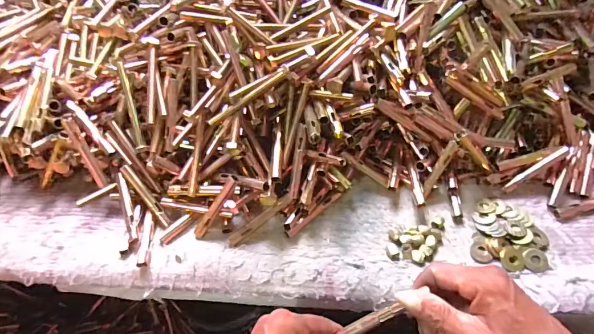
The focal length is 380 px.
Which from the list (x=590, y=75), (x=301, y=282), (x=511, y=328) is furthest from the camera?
(x=590, y=75)

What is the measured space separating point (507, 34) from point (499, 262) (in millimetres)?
275

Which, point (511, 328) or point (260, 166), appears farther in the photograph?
point (260, 166)

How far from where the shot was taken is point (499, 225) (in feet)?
1.416

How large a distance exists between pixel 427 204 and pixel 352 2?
280 mm

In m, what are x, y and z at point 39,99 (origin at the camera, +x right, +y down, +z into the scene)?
(-0.309, -0.080, 0.457)

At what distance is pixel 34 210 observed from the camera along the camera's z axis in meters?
0.457

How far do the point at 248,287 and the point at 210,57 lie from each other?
0.284 m

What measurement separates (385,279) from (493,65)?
0.290 metres

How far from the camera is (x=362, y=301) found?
38.9 centimetres

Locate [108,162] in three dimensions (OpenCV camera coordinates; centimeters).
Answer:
(-22.6, -0.5, 45.5)

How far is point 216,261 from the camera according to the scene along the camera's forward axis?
0.407 meters

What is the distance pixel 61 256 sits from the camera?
1.386 feet

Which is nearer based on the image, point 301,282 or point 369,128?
point 301,282

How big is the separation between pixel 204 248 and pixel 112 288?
0.109 m

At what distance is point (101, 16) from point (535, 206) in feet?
2.058

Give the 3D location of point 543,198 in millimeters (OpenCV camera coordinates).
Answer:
(300, 38, 460)

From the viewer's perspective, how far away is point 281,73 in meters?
0.411

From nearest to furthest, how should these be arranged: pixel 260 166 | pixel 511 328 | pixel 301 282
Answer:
pixel 511 328, pixel 301 282, pixel 260 166

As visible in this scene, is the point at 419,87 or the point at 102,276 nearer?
the point at 102,276

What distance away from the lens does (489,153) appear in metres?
0.475

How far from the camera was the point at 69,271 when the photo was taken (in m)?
0.416

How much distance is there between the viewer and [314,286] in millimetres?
395
